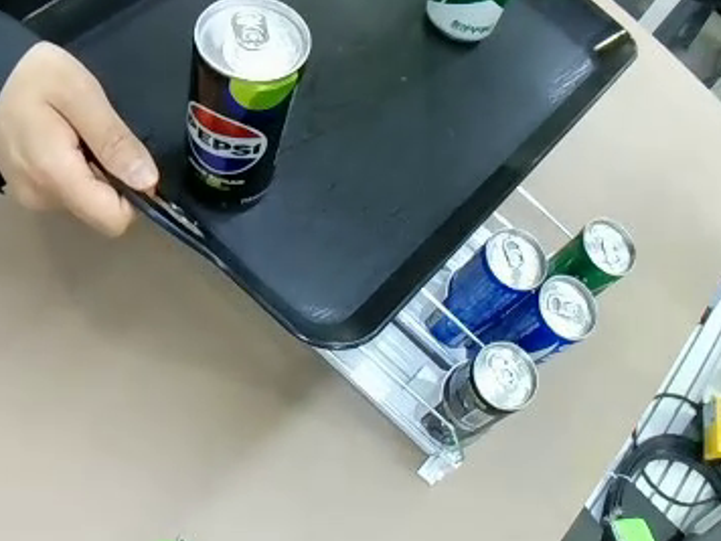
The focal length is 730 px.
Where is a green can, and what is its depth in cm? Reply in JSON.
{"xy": [598, 256], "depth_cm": 55.9}
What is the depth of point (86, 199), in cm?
36.8
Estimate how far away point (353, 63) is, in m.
0.481
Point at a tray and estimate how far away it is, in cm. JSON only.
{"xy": [414, 128], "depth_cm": 47.5}
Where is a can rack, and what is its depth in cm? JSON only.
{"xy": [399, 367], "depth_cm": 63.1}
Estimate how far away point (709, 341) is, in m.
0.937
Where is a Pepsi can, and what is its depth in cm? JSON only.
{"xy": [252, 41], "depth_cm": 32.5}
